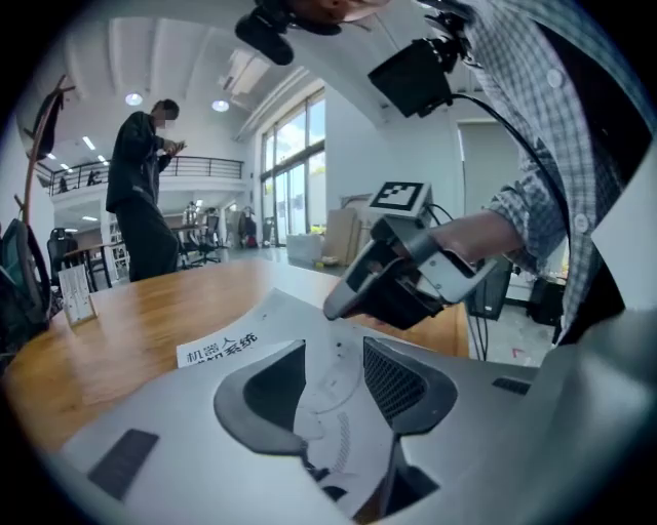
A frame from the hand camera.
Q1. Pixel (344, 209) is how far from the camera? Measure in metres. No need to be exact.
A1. 2.7

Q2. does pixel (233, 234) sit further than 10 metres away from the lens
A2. Nope

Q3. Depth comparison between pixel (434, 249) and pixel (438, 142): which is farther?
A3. pixel (438, 142)

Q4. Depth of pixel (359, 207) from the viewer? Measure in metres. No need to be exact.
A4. 2.6

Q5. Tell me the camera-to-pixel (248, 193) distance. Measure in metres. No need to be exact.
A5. 4.8

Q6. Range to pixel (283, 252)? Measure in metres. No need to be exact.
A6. 3.9

